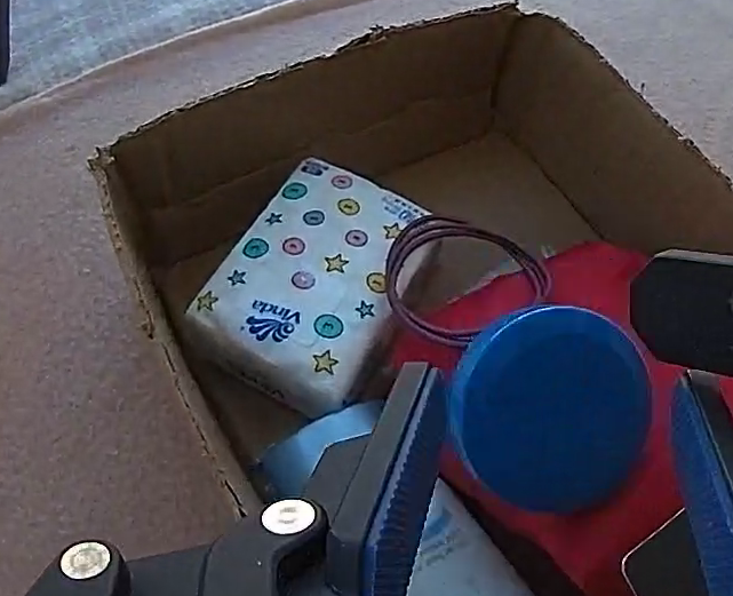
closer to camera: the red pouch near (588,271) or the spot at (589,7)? the red pouch near (588,271)
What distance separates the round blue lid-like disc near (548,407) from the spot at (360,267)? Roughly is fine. approximately 10 cm
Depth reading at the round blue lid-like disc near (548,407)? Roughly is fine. approximately 12 cm
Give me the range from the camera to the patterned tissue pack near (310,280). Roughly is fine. approximately 21 cm
